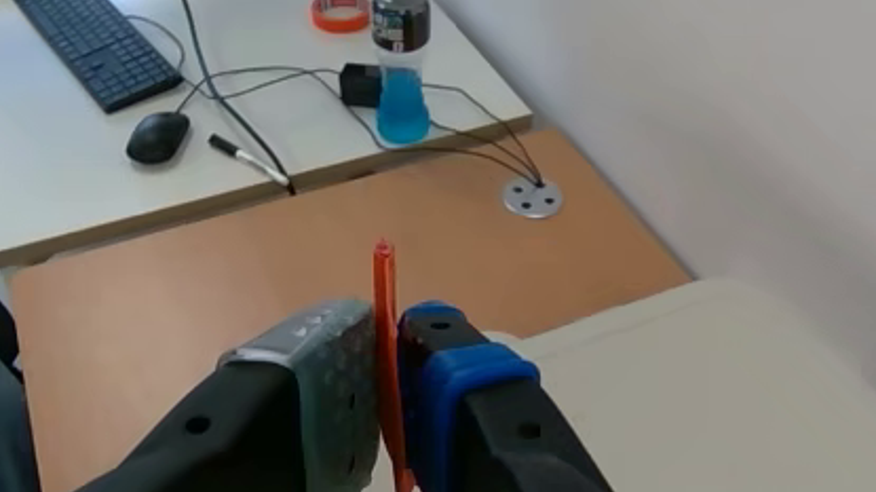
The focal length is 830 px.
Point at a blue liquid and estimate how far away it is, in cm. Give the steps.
Pixel: (402, 117)
Edges: (404, 70), (404, 142)
Size in pixels = 142 - 70 = 72 px
Real size ≈ 9.2 cm
Distance = focal length · real size / size in pixels = 830 · 9.2 / 72 = 106.1 cm
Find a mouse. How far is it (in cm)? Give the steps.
Pixel: (157, 138)
Edges: (129, 138), (186, 138)
Size in pixels = 186 - 129 = 57 px
Real size ≈ 6.9 cm
Distance = focal length · real size / size in pixels = 830 · 6.9 / 57 = 100.5 cm
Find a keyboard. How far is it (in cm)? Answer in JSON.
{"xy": [121, 68], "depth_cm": 115.3}
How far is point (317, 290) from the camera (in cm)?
91.7
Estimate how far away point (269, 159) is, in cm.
104.4
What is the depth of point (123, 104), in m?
1.114
